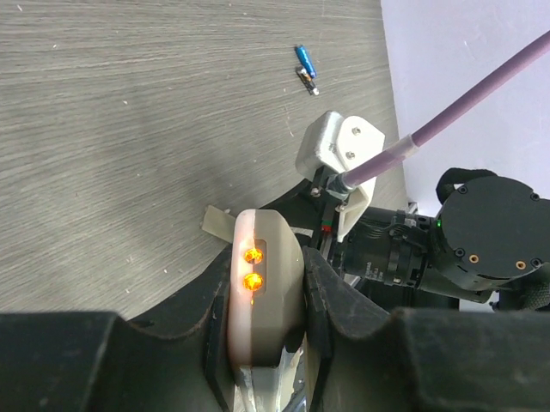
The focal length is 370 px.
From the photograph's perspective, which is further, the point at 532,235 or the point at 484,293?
the point at 484,293

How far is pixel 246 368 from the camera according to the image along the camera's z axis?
95mm

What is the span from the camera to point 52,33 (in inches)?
9.11

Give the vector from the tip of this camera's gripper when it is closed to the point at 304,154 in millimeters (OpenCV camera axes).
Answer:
(21, -49, 74)

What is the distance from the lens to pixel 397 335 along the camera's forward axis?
3.9 cm

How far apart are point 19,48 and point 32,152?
0.200ft

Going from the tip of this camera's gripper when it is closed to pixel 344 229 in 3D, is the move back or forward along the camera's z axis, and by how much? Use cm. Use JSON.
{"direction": "forward", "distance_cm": 9.9}

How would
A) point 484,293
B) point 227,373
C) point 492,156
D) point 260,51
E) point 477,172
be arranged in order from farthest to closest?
point 492,156
point 260,51
point 484,293
point 477,172
point 227,373

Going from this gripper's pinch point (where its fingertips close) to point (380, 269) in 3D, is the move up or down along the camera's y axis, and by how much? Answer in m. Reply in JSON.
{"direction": "down", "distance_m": 0.027}

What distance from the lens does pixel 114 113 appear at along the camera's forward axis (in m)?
0.263

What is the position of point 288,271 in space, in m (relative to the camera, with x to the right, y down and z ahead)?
(0.004, 0.019, 0.105)

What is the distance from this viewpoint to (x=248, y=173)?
37.8 cm

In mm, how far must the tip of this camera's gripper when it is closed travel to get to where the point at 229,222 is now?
209

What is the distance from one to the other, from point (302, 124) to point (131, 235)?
263 mm

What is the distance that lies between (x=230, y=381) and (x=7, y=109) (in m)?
0.206

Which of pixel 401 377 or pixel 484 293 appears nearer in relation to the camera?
pixel 401 377

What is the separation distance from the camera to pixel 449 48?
2.184ft

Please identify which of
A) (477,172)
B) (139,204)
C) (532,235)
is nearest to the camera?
(532,235)

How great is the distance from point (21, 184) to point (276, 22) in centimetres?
32.1

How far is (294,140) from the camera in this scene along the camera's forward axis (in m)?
0.446

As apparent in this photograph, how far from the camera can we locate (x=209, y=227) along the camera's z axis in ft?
1.092

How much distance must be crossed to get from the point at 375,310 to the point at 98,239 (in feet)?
0.726

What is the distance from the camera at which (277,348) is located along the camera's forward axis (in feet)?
0.309

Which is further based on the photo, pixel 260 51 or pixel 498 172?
pixel 498 172

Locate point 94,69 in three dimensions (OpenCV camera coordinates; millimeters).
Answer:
(-123, -93, 252)

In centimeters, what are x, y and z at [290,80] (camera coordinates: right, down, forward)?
(1.9, -15.0, 44.2)
